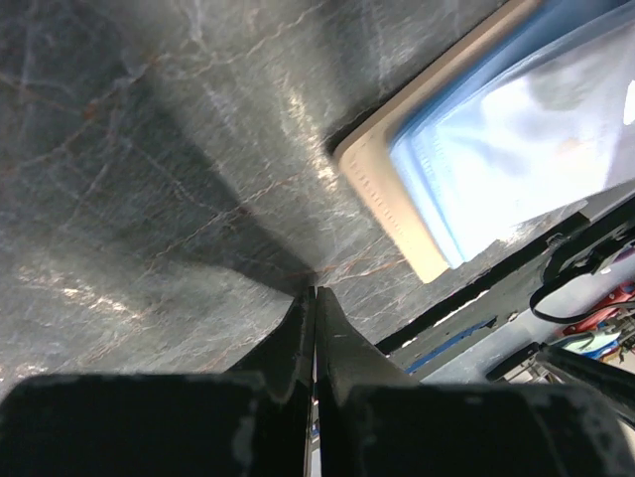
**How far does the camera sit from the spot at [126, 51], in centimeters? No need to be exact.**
7 cm

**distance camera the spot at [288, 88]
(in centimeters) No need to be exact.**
8 cm

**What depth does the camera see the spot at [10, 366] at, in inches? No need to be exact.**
4 in

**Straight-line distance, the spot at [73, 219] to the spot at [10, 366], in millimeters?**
50 mm

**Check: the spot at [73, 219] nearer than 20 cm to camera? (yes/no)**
yes

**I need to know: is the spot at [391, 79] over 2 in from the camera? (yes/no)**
yes

